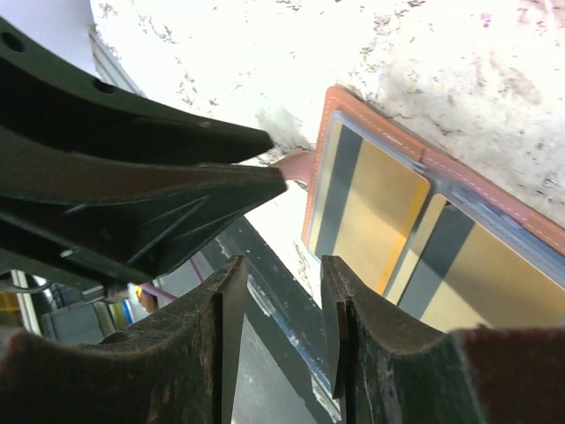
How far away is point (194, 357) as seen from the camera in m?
0.08

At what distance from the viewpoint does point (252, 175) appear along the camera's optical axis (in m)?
0.17

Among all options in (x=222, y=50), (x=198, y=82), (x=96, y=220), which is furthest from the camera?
(x=198, y=82)

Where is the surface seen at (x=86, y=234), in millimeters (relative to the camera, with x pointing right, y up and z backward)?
(-75, -9, -150)

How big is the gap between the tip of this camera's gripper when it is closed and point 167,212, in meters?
0.06

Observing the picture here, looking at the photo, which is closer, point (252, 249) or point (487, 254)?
point (487, 254)

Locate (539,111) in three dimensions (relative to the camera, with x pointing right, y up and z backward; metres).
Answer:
(0.076, 0.030, -0.108)

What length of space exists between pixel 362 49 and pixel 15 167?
13.2 cm

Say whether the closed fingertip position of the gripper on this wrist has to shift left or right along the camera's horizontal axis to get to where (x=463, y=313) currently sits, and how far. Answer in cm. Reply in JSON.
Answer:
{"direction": "right", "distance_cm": 6.9}

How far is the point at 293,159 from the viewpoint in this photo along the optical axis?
21.4 cm

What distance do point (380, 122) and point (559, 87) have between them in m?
0.07

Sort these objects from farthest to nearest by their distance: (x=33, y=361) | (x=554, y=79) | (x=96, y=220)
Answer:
(x=96, y=220) > (x=554, y=79) > (x=33, y=361)

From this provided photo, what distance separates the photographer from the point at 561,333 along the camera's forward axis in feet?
0.11

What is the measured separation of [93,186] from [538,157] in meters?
0.14

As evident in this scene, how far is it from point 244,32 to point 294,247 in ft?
0.46

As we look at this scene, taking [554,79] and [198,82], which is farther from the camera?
[198,82]

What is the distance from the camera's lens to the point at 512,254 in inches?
4.64

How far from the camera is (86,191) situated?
0.432 feet

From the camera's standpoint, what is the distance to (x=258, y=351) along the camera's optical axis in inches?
15.72

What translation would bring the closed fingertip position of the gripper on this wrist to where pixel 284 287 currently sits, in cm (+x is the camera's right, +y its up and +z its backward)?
(0.1, -4.0, -15.0)

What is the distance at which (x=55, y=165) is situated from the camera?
128mm

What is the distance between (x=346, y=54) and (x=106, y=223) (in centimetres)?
12.5

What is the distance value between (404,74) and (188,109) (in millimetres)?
245

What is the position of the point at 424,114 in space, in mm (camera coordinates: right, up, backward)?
(54, 37, -143)

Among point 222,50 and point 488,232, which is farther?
point 222,50

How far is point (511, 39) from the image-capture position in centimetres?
10.9

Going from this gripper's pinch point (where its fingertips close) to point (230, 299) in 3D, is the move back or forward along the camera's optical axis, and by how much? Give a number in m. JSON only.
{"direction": "back", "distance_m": 0.037}
